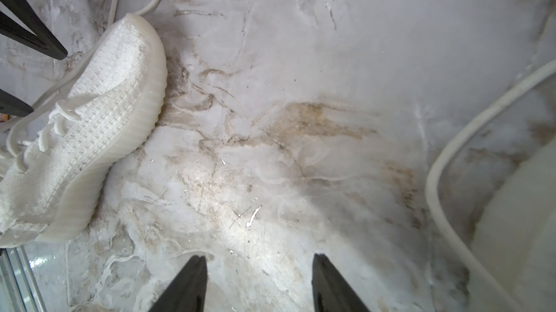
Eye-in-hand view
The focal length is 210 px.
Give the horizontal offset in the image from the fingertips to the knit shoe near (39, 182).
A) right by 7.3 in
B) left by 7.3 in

B) left by 7.3 in

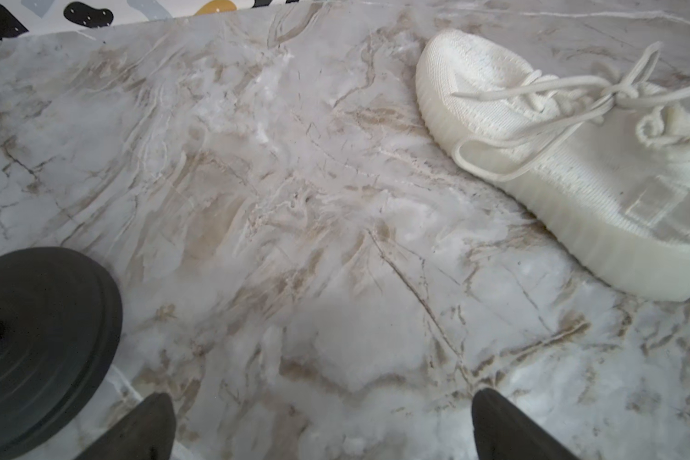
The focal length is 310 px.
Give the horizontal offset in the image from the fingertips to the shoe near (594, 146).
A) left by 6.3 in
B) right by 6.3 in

B) right by 6.3 in

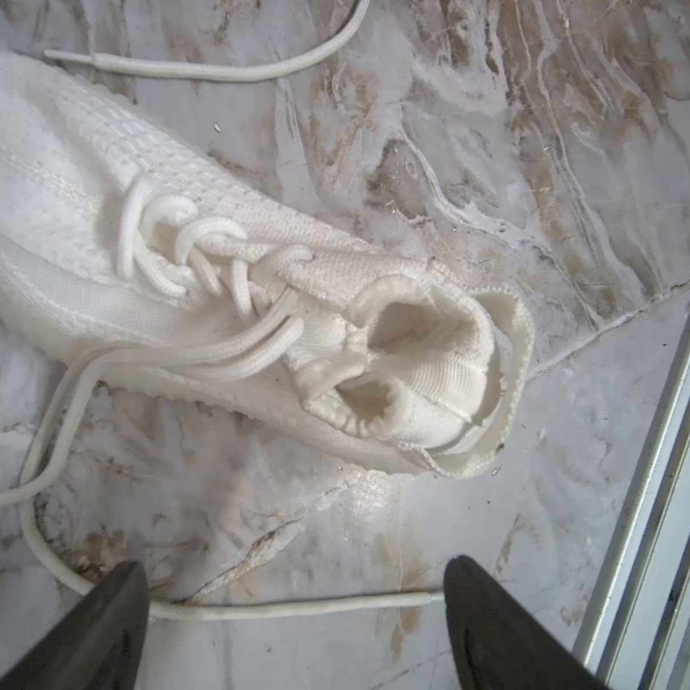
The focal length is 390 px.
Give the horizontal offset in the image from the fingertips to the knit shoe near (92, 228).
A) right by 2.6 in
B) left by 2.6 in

B) left by 2.6 in

